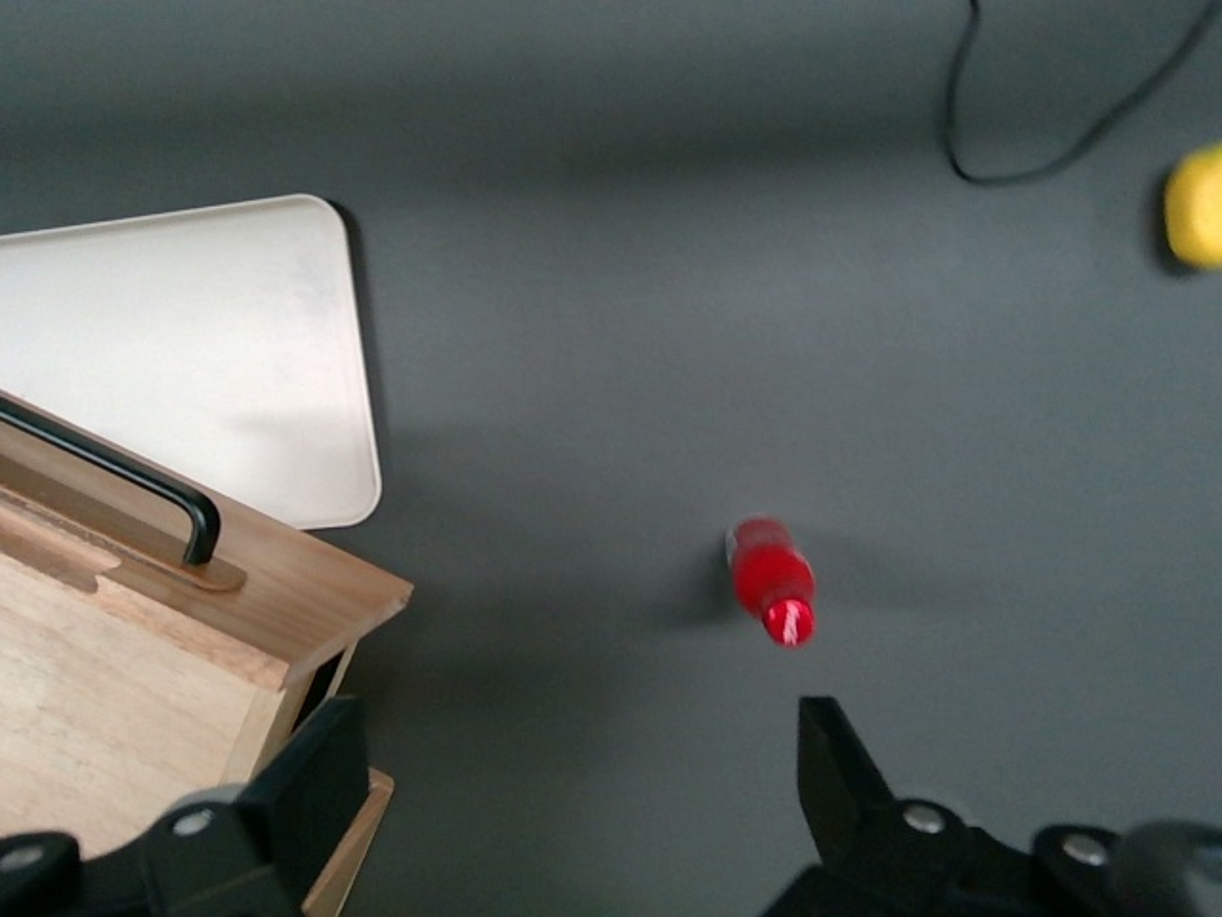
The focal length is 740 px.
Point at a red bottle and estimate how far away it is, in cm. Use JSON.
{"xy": [770, 572], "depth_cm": 45.3}
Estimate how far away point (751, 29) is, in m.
0.550
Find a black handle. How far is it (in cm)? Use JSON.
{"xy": [201, 511], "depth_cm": 32.0}
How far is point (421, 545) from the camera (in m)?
0.615
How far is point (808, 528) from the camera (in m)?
0.594
